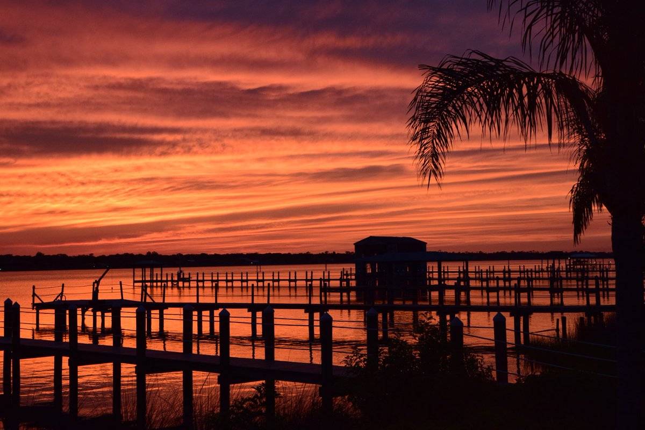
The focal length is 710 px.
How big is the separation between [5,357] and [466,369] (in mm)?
18866

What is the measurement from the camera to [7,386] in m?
25.7

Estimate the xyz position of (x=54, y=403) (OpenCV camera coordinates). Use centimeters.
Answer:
(-945, 665, 2505)

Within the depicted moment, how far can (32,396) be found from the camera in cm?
2809

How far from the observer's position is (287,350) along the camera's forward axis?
37844 millimetres

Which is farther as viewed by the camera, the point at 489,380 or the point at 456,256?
the point at 456,256

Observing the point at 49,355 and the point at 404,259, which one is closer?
the point at 49,355

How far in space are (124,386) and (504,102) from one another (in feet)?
79.2

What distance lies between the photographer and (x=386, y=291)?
67062 mm

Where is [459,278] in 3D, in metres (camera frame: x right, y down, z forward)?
(9.56, 4.45, 49.75)

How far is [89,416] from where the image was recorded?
2372 centimetres

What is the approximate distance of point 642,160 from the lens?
31.7ft

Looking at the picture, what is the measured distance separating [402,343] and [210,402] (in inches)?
494

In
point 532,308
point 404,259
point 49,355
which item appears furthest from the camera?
point 404,259

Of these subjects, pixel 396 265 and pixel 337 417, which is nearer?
pixel 337 417

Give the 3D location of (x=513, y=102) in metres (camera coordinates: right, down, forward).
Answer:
(2.78, -1.64, 10.36)

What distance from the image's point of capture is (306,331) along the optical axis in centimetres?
4838

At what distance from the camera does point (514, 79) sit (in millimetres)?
10438

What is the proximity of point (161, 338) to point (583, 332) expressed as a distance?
2611 centimetres

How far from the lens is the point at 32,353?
24.1 m

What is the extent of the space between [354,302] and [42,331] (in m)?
28.0

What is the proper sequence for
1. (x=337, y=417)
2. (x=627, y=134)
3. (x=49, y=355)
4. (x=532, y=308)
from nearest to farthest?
(x=627, y=134)
(x=337, y=417)
(x=49, y=355)
(x=532, y=308)

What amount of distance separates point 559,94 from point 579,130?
88 cm
